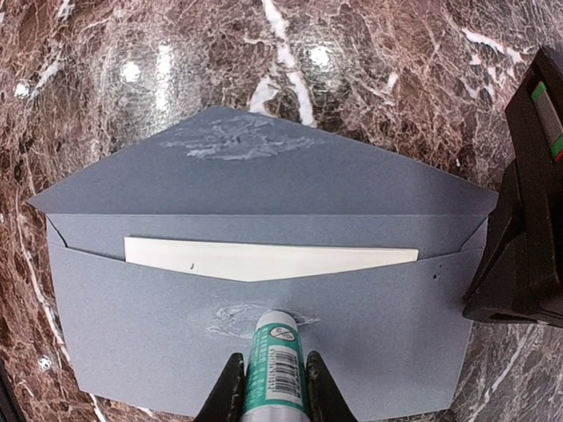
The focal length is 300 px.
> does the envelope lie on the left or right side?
left
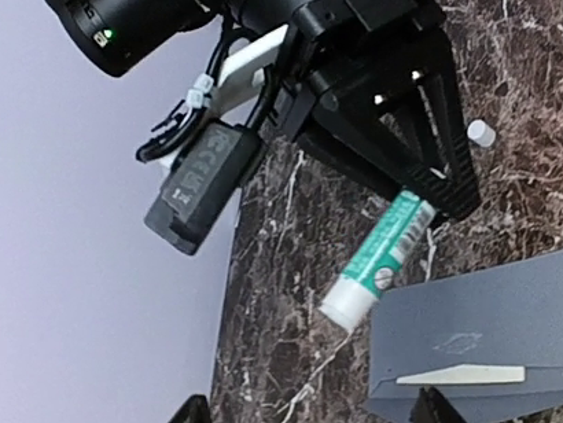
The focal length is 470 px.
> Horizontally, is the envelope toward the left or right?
right
